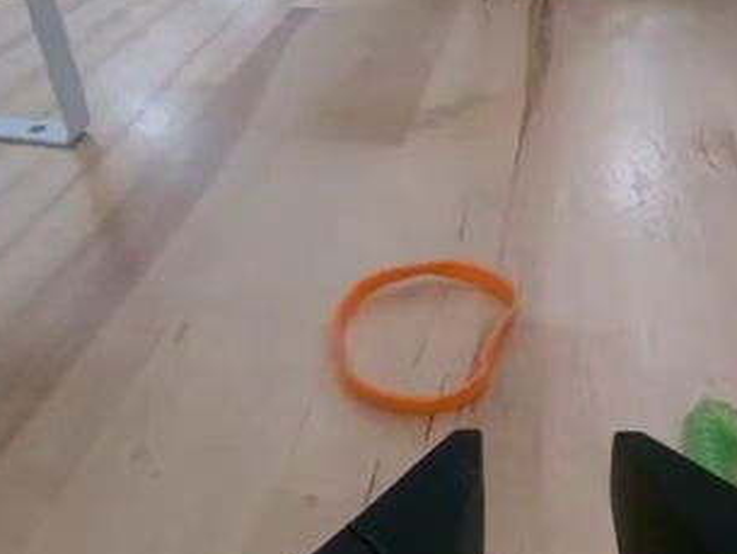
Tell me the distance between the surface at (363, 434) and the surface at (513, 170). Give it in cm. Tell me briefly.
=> They're about 14.6 centimetres apart.
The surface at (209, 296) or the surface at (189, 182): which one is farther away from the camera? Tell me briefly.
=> I think the surface at (189, 182).
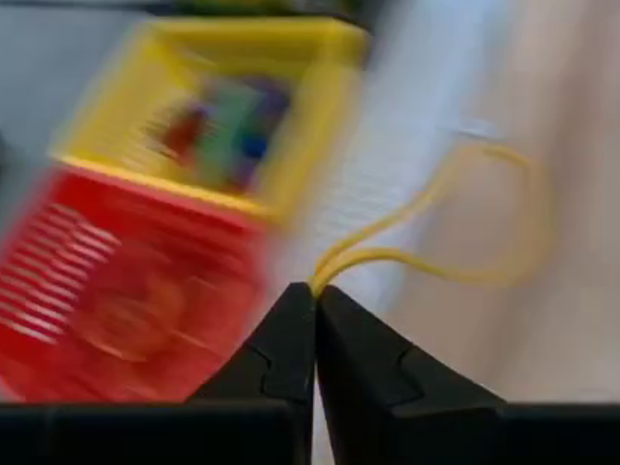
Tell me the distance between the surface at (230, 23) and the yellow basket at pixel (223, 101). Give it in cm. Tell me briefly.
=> They're about 4.5 centimetres apart.
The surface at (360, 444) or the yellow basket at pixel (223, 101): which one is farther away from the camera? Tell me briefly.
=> I think the yellow basket at pixel (223, 101).
